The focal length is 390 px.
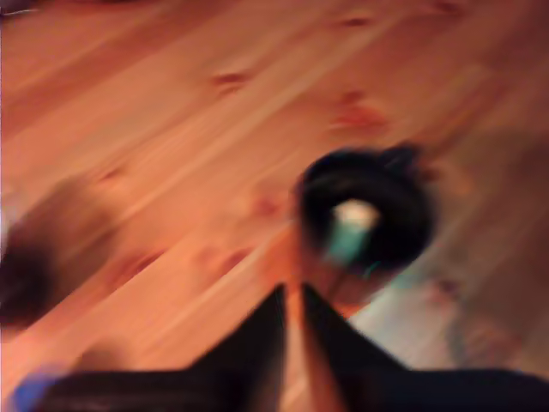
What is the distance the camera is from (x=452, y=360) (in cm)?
28.0

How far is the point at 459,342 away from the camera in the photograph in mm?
285

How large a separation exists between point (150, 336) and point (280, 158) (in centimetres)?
18.2

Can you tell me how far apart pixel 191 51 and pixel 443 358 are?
1.192ft

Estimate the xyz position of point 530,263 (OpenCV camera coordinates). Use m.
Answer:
(0.205, 0.046, 0.313)

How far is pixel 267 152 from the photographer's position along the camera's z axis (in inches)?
14.02

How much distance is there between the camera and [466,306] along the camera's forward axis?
29.7 centimetres

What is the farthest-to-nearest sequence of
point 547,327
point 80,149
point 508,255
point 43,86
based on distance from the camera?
point 43,86 > point 80,149 > point 508,255 > point 547,327

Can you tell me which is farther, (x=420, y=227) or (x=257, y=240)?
(x=257, y=240)

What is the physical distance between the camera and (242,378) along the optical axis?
6.8cm

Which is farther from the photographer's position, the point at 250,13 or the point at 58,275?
the point at 250,13

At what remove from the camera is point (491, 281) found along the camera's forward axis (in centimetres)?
30.6

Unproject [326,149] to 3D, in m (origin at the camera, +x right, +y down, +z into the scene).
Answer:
(0.048, -0.052, 0.358)

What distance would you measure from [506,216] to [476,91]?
0.14 metres

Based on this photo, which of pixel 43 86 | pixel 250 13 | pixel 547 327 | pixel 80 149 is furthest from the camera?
pixel 250 13

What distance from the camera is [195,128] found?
36.6 cm

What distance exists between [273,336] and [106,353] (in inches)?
9.04

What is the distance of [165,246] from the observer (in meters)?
0.32

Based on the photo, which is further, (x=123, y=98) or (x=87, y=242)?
(x=123, y=98)

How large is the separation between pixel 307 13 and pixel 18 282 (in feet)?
1.26

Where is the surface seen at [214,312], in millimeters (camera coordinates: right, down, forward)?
(-45, 80, 292)

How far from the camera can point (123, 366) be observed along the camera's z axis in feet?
0.90

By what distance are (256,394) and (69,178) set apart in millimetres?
320
